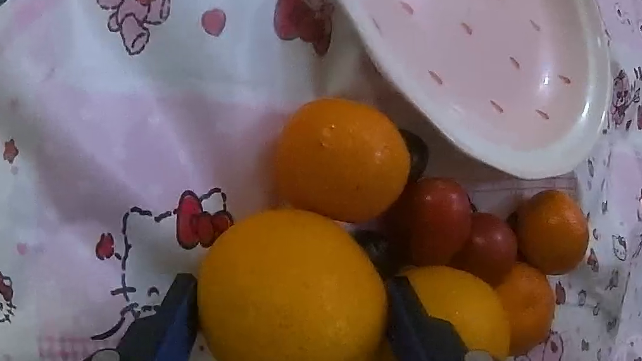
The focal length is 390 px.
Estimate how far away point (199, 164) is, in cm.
12.8
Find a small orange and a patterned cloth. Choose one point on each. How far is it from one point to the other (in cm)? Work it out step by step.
Small orange: at (342, 163), depth ≈ 11.4 cm
Patterned cloth: at (78, 14), depth ≈ 10.6 cm
Offset in the image plane ≈ 9.8 cm
Depth offset = 11.4 − 10.6 = 0.8 cm
Straight-line distance = √(offset in the image plane² + depth offset²) = √(9.8² + 0.8²) = 9.8 cm
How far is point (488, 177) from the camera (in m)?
0.171
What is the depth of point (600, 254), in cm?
18.4
